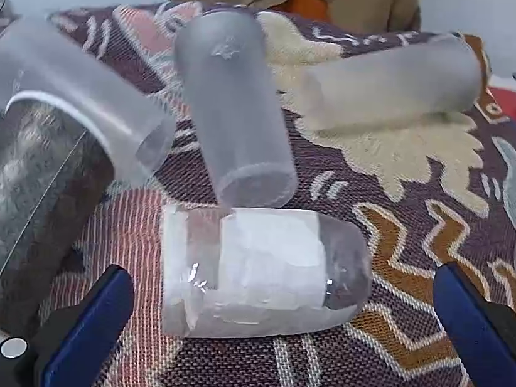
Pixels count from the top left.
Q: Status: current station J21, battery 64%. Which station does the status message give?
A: Station J21
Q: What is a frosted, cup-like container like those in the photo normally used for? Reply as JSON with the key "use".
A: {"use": "holding drinks"}
Q: Give me the depth of the long frosted cup @ 395,84. Report lengths in cm.
A: 35 cm
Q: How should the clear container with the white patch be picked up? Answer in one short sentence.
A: Grip it gently around its sides so that it doesn't get squashed.
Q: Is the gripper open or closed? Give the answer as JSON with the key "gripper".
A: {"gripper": "open"}
